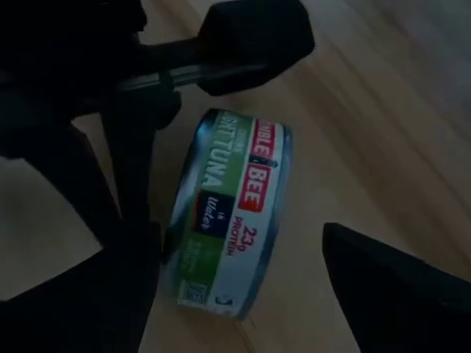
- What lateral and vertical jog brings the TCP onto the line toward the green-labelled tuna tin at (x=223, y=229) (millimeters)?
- 7 mm to the left / 2 mm up
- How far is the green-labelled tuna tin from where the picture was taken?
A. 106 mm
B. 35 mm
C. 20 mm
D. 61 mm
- A
